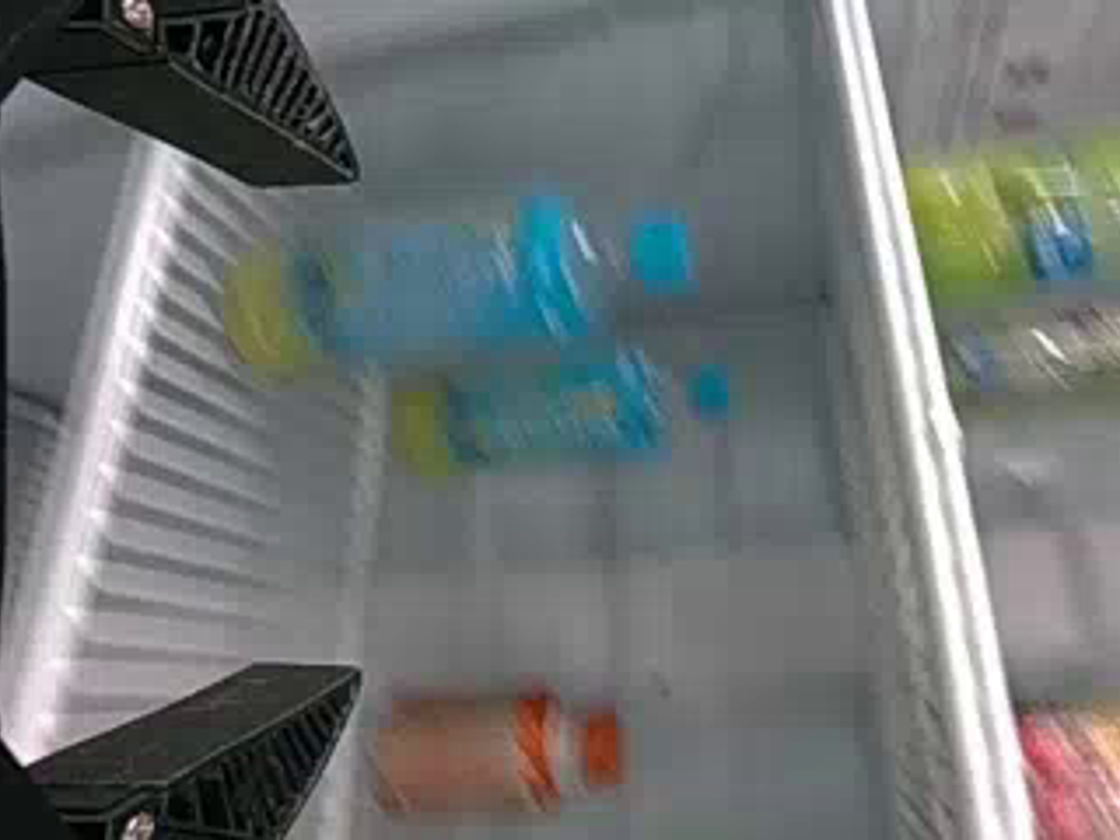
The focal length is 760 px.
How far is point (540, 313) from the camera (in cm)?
31.0
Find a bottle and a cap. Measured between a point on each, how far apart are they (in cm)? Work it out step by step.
Bottle: at (397, 295), depth: about 31.6 cm
Cap: at (659, 236), depth: about 31.6 cm
Offset in the image plane: about 11.2 cm
Depth offset = 31.6 - 31.6 = 0.0 cm
Straight-line distance = sqrt(offset in the image plane^2 + depth offset^2) = sqrt(11.2^2 + 0.0^2) = 11.2 cm
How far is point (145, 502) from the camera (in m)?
0.290
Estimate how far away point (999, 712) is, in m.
0.182
